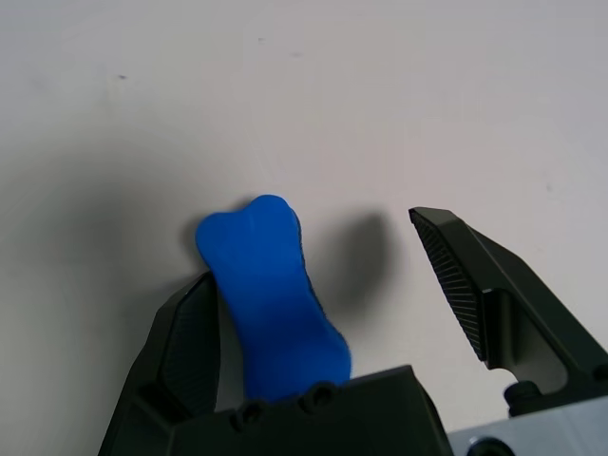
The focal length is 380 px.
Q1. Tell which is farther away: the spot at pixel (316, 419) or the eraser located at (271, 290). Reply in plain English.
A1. Of the spot at pixel (316, 419) and the eraser located at (271, 290), the camera is farther from the eraser located at (271, 290).

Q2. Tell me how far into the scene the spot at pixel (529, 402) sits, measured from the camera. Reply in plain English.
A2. The spot at pixel (529, 402) appears at a camera distance of 6.2 cm.

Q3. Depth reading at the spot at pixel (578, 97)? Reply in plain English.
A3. The distance from the camera to the spot at pixel (578, 97) is 17.4 cm.

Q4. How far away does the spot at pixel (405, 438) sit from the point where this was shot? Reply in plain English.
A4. The range from the camera to the spot at pixel (405, 438) is 5.7 cm.

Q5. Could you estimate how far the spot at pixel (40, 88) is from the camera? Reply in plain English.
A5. Along the camera's viewing axis, the spot at pixel (40, 88) is 13.9 cm out.

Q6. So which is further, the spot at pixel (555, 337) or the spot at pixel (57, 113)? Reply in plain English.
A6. Of the spot at pixel (555, 337) and the spot at pixel (57, 113), the more distant from the viewpoint is the spot at pixel (57, 113).

